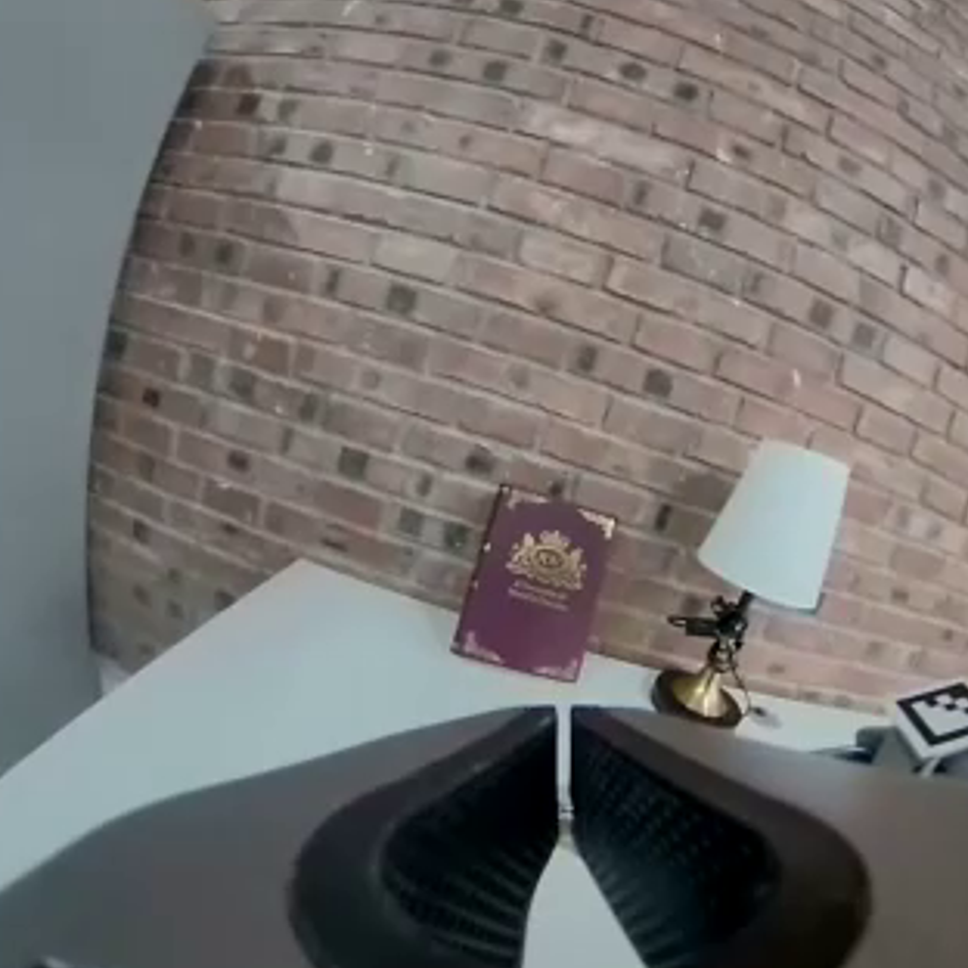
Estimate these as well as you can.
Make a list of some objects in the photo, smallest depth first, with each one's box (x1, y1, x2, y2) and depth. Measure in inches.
- table lamp: [652, 444, 850, 729], 19.5 in
- maroon book: [453, 487, 617, 683], 22.4 in

